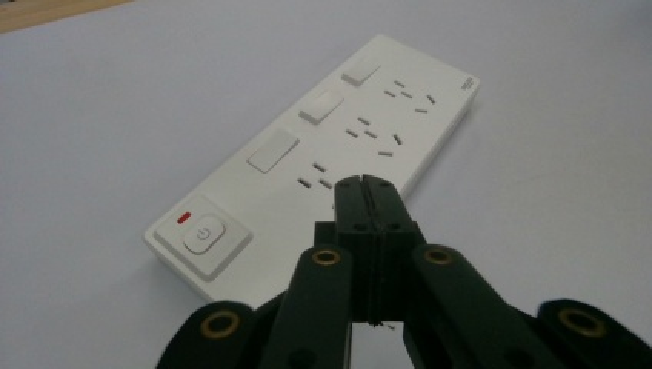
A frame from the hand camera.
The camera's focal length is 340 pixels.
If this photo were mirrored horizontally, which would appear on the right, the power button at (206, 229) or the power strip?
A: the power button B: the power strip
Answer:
A
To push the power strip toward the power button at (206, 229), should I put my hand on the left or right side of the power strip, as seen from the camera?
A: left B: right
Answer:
B
